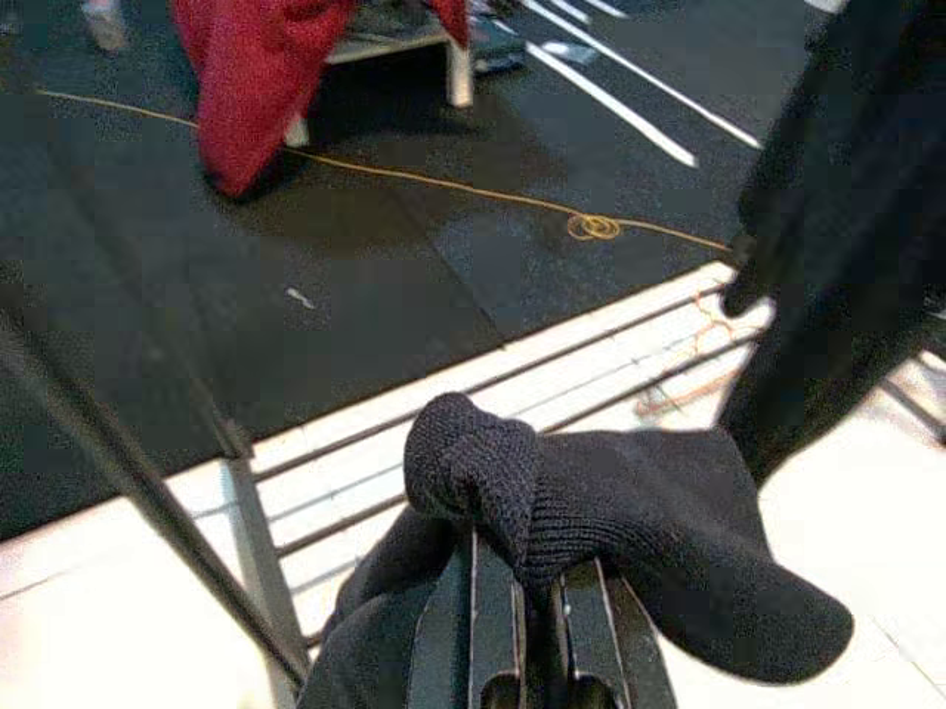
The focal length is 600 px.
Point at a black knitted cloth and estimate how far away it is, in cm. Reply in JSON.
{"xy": [658, 502], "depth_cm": 9.2}
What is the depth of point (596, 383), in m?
1.03
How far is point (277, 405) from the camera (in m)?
0.96
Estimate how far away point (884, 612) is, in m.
0.80
